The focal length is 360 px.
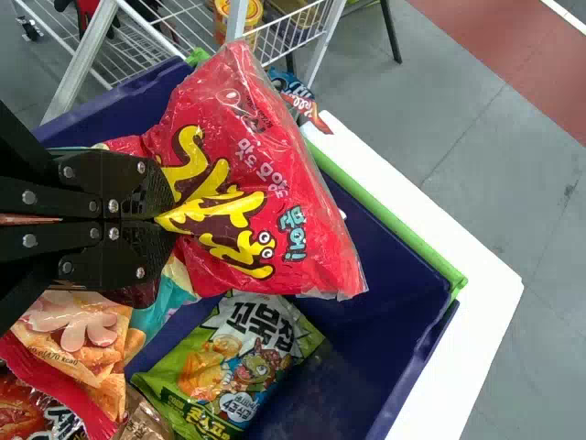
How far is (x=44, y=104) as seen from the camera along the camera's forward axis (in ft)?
4.85
